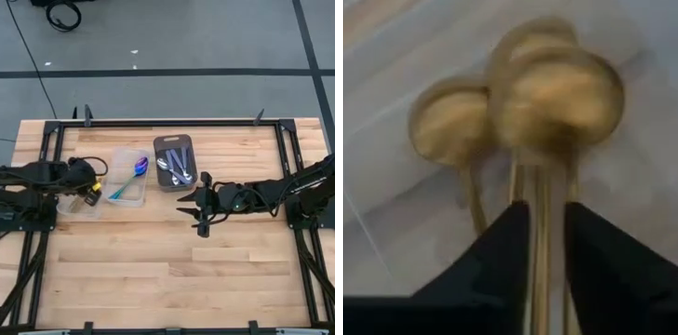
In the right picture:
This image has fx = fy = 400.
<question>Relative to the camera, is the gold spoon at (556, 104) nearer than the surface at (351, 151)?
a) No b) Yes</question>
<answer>b</answer>
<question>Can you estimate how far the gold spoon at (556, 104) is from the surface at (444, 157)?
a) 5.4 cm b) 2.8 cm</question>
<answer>a</answer>
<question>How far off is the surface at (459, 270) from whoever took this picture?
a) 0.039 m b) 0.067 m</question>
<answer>b</answer>
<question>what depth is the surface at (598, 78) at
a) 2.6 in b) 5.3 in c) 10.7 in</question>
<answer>b</answer>
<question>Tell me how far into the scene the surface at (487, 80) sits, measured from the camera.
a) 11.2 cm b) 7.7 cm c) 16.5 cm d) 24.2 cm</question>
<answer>c</answer>
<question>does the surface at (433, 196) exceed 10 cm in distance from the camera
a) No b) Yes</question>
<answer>b</answer>
